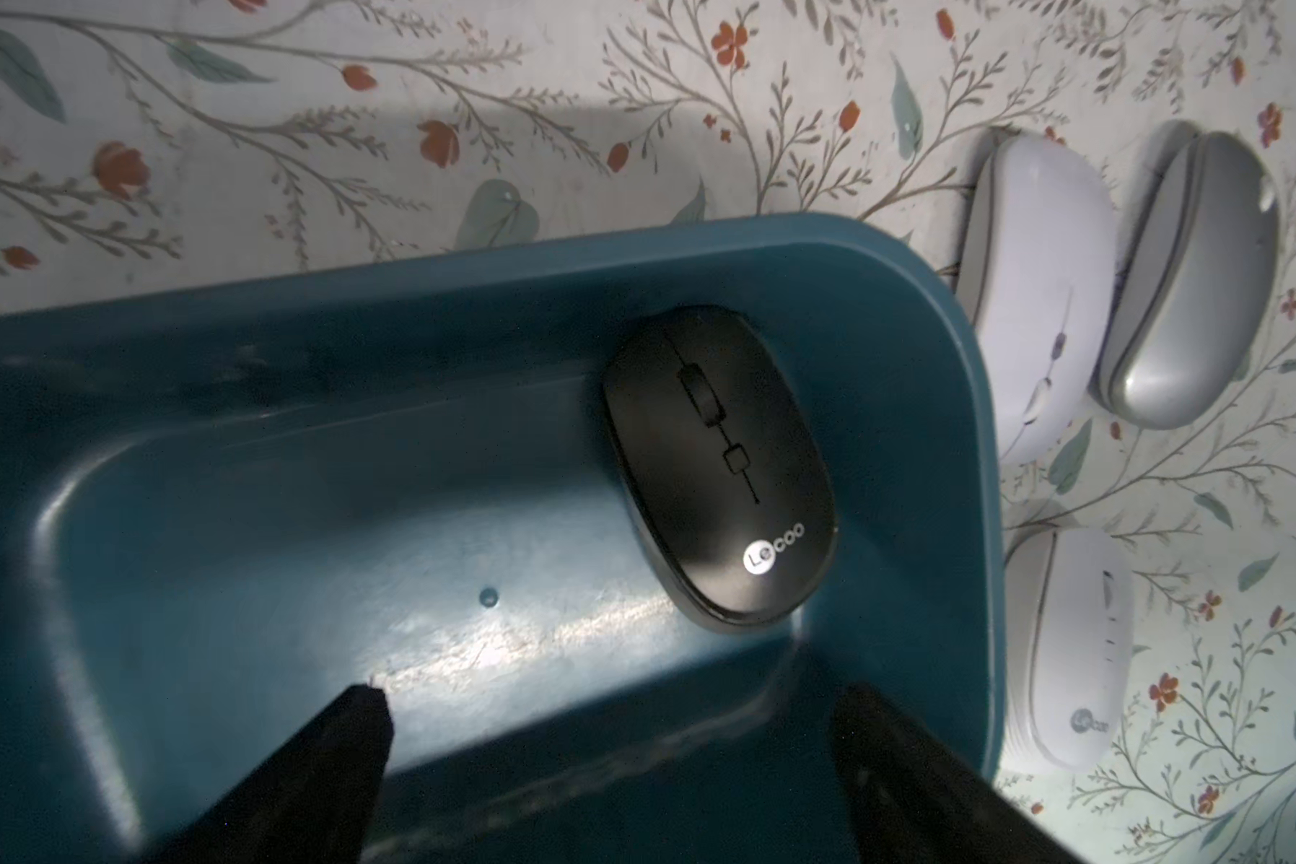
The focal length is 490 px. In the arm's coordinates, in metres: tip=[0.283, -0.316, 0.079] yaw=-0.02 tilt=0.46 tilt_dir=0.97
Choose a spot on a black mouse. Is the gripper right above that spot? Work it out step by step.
Black mouse: pixel (721, 461)
Where the gripper would land: (550, 585)
Offset right in the picture ≈ 0.044 m
Offset up in the picture ≈ 0.039 m
Picture right, in the arm's axes = (cos(yaw), sin(yaw)) = (cos(-0.02), sin(-0.02)) = (1.000, -0.020)
Picture up, in the arm's axes = (-sin(yaw), cos(yaw)) = (0.020, 1.000)
Move = offset right × picture right + offset up × picture up = 0.044 × (1.000, -0.020) + 0.039 × (0.020, 1.000) = (0.045, 0.038) m
Goal = tip + move = (0.283, -0.316) + (0.045, 0.038) = (0.328, -0.278) m
Length of the move = √(0.045² + 0.038²) = 0.059 m
Lined up (within 0.02 m)? 0.059 ≥ 0.02, so no
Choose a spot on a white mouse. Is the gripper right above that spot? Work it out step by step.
White mouse: pixel (1034, 290)
Where the gripper would land: (550, 585)
Offset right in the picture ≈ 0.157 m
Offset up in the picture ≈ 0.088 m
Picture right, in the arm's axes = (cos(yaw), sin(yaw)) = (cos(-0.02), sin(-0.02)) = (1.000, -0.020)
Picture up, in the arm's axes = (-sin(yaw), cos(yaw)) = (0.020, 1.000)
Move = offset right × picture right + offset up × picture up = 0.157 × (1.000, -0.020) + 0.088 × (0.020, 1.000) = (0.159, 0.085) m
Goal = tip + move = (0.283, -0.316) + (0.159, 0.085) = (0.442, -0.231) m
Length of the move = √(0.159² + 0.085²) = 0.180 m
Lined up (within 0.02 m)? 0.180 ≥ 0.02, so no
